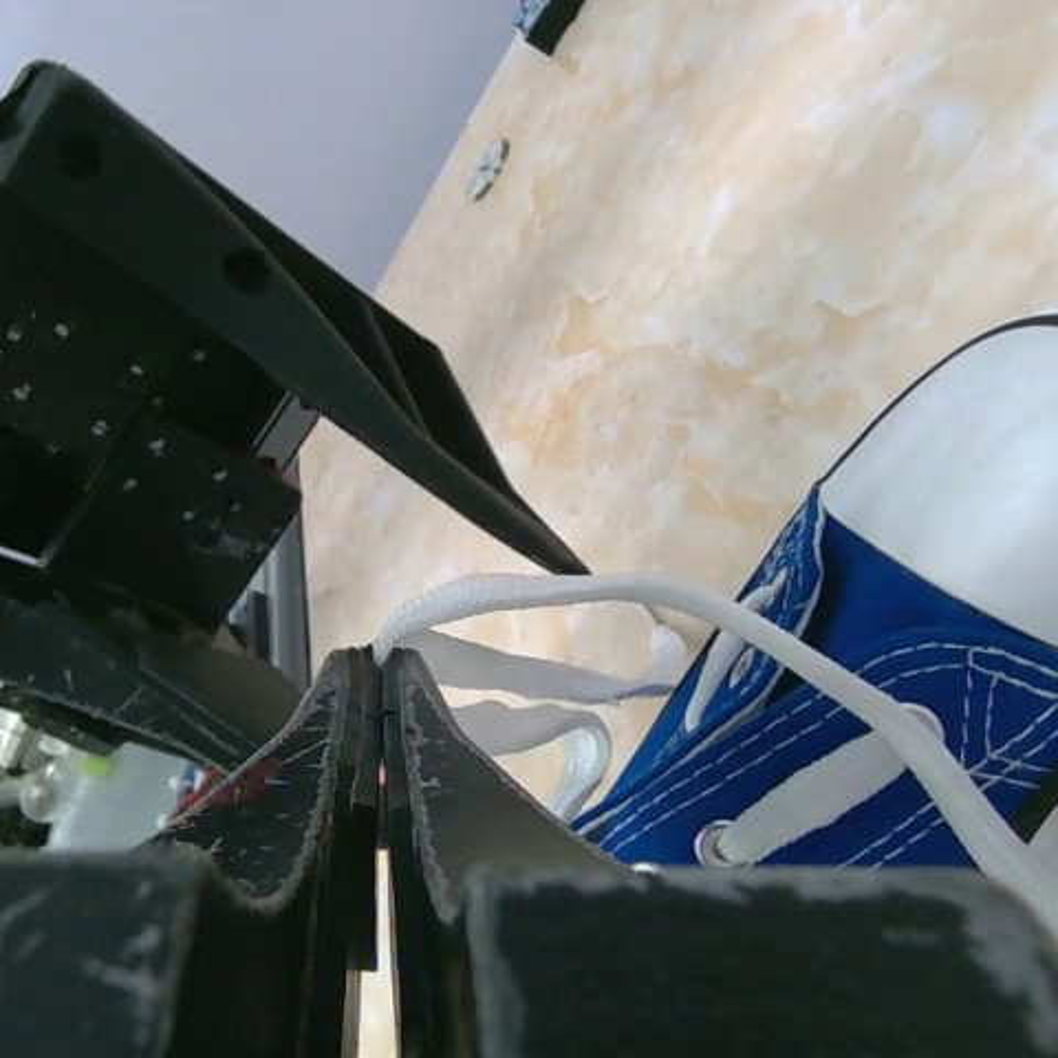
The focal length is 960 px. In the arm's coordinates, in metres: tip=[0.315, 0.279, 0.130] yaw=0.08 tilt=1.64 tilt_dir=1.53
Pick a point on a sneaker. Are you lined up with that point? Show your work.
Sneaker: at (966, 699)
Where the gripper would land if it went straight down: (643, 772)
Offset right in the image ≈ 0.049 m
Offset up in the image ≈ -0.008 m, ignoring height (the point only appears above the landing spot because of the viewpoint)
Image right, in the arm's axes = (cos(yaw), sin(yaw)) = (cos(0.08), sin(0.08)) = (0.997, 0.080)
Image up, in the arm's axes = (-sin(yaw), cos(yaw)) = (-0.080, 0.997)
Move = offset right × image right + offset up × image up = 0.049 × (0.997, 0.080) + (-0.008) × (-0.080, 0.997) = (0.049, -0.004) m
Target = tip + move = (0.315, 0.279) + (0.049, -0.004) = (0.364, 0.275) m
Length of the move = √(0.049² + (-0.004)²) = 0.049 m
Lined up (within 0.02 m)? 0.049 ≥ 0.02, so no
